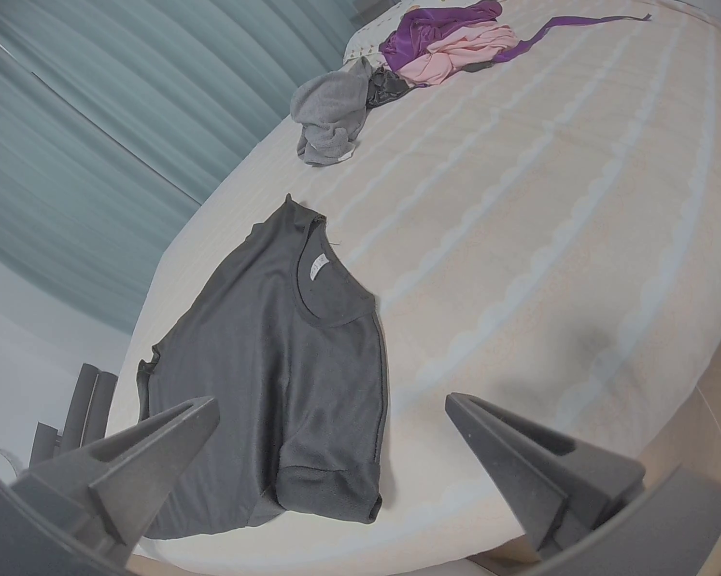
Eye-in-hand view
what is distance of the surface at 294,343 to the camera 25.3 cm.
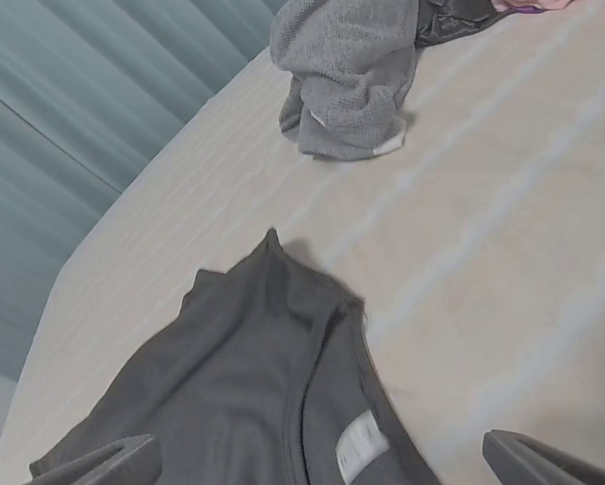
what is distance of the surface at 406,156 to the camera 27.3 cm.
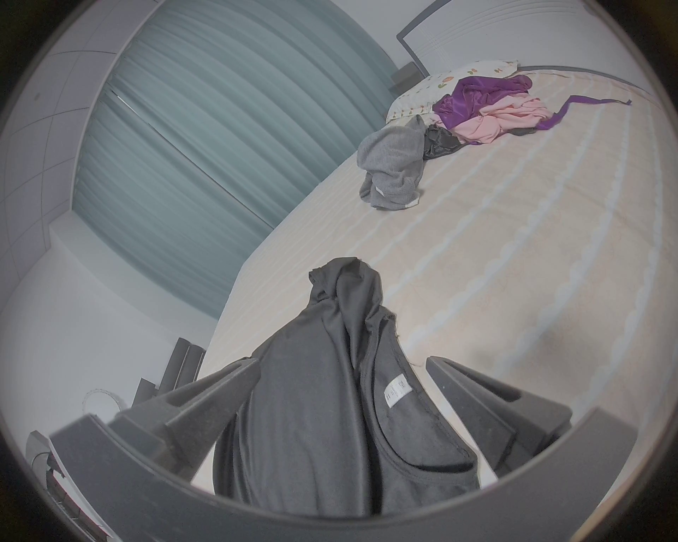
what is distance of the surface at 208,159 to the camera 113.6 cm.
